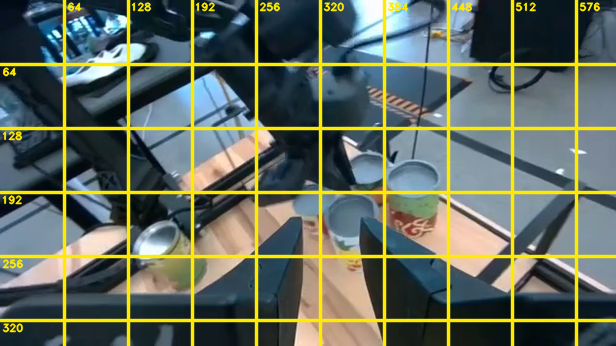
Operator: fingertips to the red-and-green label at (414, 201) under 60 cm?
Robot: Yep
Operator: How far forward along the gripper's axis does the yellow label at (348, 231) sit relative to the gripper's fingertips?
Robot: 21.7 cm
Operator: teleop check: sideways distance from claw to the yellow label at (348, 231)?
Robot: Right by 3.9 cm
